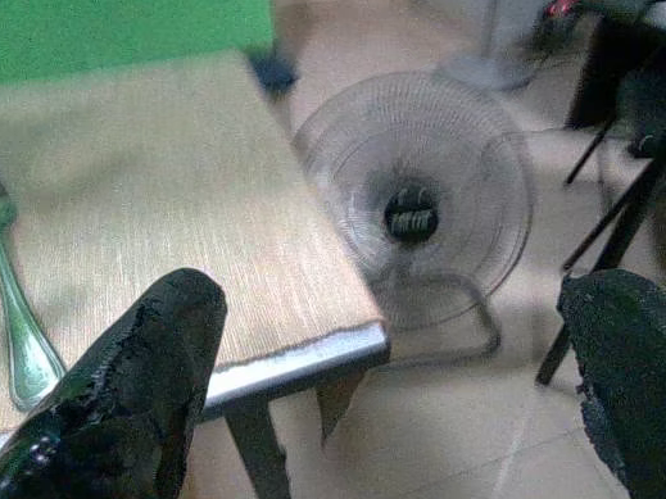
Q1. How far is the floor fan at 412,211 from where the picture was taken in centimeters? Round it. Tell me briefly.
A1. Estimated at 80 cm.

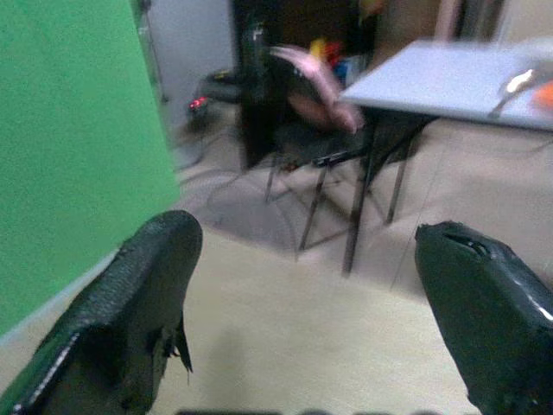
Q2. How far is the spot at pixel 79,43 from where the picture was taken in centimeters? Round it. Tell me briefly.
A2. Estimated at 26 cm.

